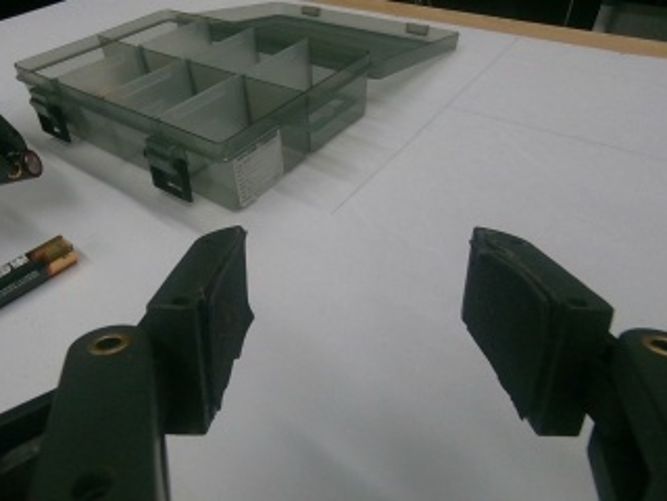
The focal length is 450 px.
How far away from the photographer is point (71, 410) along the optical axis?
56mm

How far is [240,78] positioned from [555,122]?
0.198m

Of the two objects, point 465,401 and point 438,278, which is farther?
point 438,278

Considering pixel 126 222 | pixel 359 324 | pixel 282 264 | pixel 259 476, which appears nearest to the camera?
pixel 259 476

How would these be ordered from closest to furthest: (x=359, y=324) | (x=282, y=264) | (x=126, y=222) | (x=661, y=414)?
(x=661, y=414) < (x=359, y=324) < (x=282, y=264) < (x=126, y=222)

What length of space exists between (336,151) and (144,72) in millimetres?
150

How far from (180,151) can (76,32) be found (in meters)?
0.335

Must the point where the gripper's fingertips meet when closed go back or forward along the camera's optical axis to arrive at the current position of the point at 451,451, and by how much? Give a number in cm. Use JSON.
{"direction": "forward", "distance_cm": 3.2}

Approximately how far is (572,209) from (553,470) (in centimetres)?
13.6

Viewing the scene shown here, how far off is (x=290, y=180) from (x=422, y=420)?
0.485 ft

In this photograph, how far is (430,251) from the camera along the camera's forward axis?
8.26 inches

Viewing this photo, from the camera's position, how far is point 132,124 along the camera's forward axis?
0.765 ft

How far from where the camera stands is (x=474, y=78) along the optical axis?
33.9 centimetres

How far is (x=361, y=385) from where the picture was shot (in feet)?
0.531

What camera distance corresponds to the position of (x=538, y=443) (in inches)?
5.76

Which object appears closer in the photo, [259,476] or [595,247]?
[259,476]

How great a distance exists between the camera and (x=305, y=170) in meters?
0.258

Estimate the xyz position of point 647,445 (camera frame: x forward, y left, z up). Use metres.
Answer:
(0.058, -0.040, -0.025)

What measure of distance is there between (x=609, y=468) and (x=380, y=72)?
0.996ft

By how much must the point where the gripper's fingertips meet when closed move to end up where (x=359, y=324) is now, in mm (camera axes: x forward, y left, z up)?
(68, -5, -21)

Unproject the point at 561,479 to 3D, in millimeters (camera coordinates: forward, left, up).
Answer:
(139, -70, -70)

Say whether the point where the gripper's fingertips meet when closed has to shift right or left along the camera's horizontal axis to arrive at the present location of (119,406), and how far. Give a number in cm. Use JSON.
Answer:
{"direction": "left", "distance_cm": 3.3}

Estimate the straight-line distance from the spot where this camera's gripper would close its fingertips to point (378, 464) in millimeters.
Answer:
66

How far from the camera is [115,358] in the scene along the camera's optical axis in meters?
0.066

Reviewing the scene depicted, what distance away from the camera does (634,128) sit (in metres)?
0.284

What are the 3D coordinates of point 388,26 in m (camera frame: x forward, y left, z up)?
(0.415, -0.050, 0.205)

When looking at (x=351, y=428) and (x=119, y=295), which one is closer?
(x=351, y=428)
